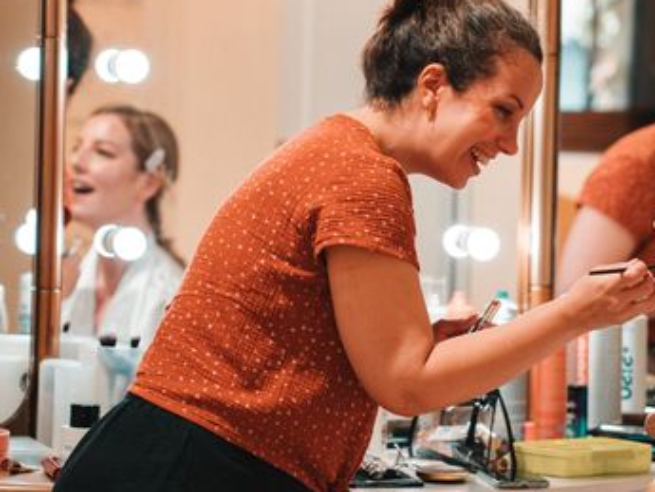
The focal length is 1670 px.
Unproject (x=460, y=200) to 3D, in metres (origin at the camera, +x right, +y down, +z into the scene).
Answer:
(0.22, -0.07, 2.71)

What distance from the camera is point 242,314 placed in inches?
68.2

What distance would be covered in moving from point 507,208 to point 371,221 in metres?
1.05

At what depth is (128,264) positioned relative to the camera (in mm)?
2647

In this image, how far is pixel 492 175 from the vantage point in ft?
8.89

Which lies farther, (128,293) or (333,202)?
(128,293)

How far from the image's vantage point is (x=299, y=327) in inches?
68.3

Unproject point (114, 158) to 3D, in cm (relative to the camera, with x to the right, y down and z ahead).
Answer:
(-34, -14, 266)

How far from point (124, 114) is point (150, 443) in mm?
1023

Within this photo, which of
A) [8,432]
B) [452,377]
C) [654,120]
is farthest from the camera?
[654,120]

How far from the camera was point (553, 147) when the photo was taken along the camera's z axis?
2.70 meters

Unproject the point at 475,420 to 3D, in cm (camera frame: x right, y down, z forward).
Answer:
(21, 25, 237)

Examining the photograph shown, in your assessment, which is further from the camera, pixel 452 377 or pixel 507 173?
pixel 507 173

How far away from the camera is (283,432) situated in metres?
1.74

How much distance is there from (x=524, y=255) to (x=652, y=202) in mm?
330

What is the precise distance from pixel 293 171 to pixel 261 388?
0.75ft

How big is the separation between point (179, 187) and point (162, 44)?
23 centimetres

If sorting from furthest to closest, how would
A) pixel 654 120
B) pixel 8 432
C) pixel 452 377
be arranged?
1. pixel 654 120
2. pixel 8 432
3. pixel 452 377

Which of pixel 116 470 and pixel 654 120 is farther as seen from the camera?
pixel 654 120

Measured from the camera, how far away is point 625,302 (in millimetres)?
1749

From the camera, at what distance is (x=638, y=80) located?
3.93 metres

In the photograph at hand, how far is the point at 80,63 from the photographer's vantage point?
261 cm

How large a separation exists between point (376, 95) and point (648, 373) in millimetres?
1173
